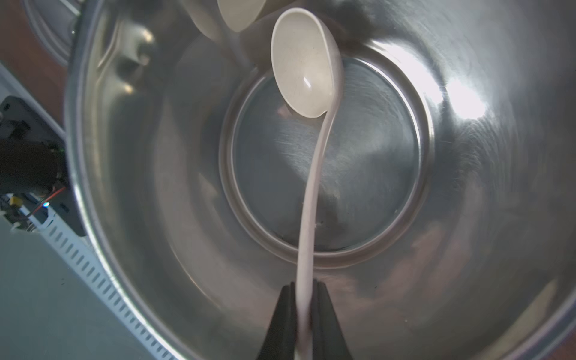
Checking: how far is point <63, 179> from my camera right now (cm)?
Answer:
29.1
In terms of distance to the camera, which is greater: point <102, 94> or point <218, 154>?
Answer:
point <218, 154>
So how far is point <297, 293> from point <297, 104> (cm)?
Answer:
15.1
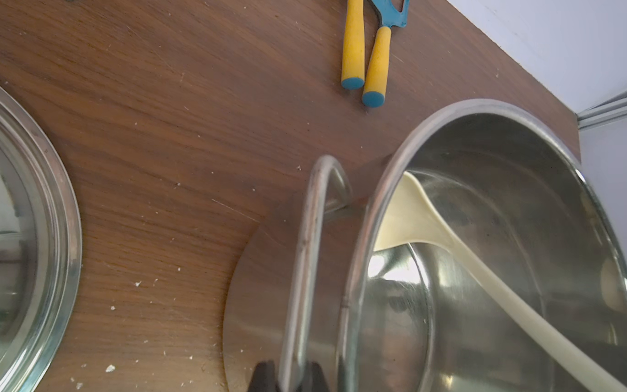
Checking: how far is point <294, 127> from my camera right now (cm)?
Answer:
32.9
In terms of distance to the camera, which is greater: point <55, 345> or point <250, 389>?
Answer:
point <55, 345>
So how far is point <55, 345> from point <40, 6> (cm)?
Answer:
23.2
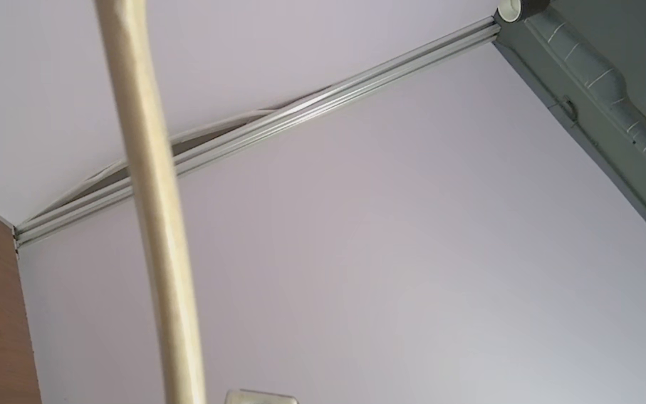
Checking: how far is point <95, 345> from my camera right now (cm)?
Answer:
72.5
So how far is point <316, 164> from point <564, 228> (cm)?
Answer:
37.2
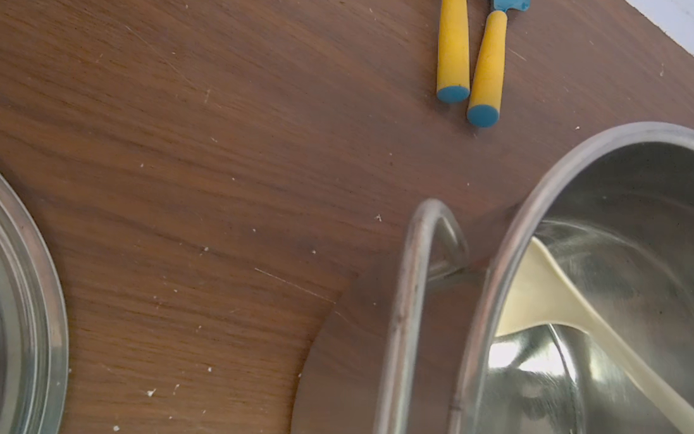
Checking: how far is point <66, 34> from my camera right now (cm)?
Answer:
25.5
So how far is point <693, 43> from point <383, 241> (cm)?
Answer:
57.6
